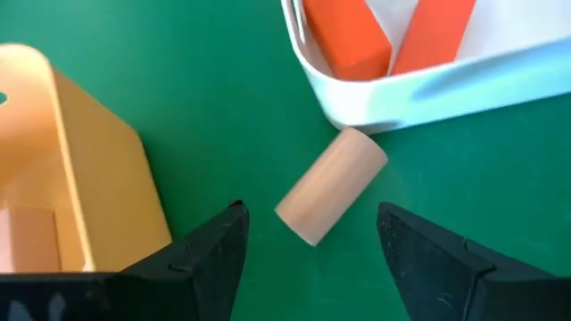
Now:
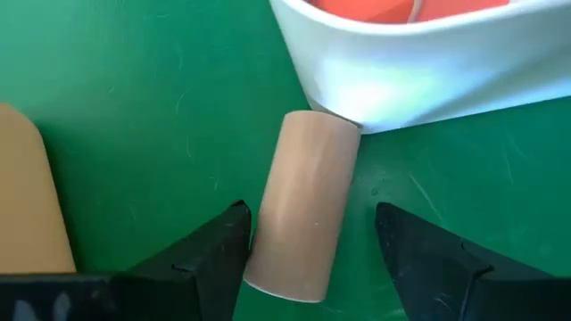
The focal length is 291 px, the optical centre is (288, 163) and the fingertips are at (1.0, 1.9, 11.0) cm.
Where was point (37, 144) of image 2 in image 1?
[140, 151]
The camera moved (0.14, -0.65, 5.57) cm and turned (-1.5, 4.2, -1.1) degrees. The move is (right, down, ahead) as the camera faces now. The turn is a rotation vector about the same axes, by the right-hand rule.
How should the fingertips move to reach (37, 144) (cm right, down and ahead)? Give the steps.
Same point in image 1: (140, 151)
Lens distortion: small
Corrected for the turn = (140, 151) rotated by (1.5, -4.2, 1.1) degrees = (112, 140)
Parallax in x = 112 - 37 = 75 px
Pixels from centre = 112 - 288 = -176 px
Depth = (focal length * move right - pixels from centre * move ahead) / parallax = (291 * 0.14 - (-176) * 5.57) / 75 = (40.74 - (-980.32)) / 75 = 1021.06 / 75 = 13.6 cm
Right of the camera ~ -12.0 cm
Down from the camera ~ -0.9 cm
From the fingertips = (right, down, depth) - fingertips = (-12.0, -0.9, 13.6) - (1.0, 1.9, 11.0) = (-13.0, -2.8, 2.6) cm
Would closing now pinch that exact spot? no
